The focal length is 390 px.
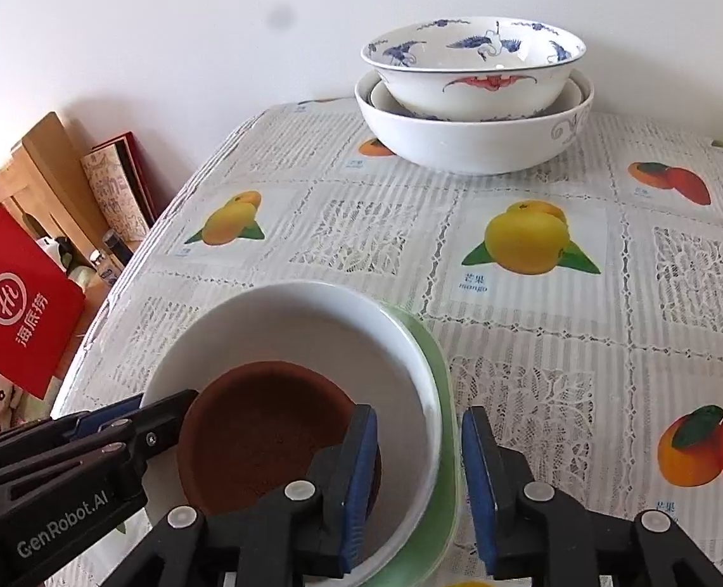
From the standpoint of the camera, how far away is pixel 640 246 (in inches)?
8.47

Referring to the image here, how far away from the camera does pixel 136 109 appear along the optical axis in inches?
21.47

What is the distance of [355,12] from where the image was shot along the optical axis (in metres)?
0.361

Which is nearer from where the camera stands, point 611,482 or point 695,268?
point 611,482

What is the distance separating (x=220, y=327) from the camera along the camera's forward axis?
16.3 cm

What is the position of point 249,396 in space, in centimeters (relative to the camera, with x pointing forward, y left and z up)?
(14.1, 4.3, -3.8)

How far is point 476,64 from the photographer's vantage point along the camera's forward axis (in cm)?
33.1

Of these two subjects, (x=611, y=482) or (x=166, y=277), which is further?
(x=166, y=277)

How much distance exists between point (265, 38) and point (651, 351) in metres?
0.521

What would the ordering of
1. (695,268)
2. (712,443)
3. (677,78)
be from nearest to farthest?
(712,443) → (695,268) → (677,78)

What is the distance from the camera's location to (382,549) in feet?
0.317

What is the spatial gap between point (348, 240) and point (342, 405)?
6.36 inches

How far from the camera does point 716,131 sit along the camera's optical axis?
0.285m

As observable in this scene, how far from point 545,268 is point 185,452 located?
8.64 inches

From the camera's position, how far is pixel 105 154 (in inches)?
22.81

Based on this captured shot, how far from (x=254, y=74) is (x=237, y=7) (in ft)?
0.337

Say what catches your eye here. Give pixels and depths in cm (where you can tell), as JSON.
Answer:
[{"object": "plate", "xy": [445, 494], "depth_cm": 12.3}, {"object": "white bowl", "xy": [309, 317], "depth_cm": 16.4}, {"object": "larger bowl", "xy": [412, 394]}]

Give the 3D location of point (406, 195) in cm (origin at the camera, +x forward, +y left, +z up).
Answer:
(29.6, -3.4, 7.6)
